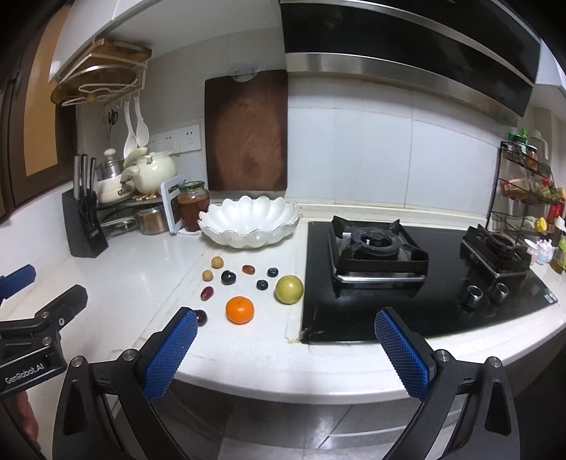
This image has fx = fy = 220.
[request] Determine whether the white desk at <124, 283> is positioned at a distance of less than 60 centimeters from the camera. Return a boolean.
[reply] True
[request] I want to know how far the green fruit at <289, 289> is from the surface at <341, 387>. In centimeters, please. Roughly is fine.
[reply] 17 centimeters.
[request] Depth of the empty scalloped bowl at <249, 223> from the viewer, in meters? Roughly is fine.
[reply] 0.66 meters.
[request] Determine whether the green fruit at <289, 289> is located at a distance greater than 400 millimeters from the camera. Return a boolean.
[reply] False
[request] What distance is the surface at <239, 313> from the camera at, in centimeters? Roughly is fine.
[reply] 31 centimeters.
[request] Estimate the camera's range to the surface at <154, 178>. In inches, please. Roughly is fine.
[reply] 22 inches.
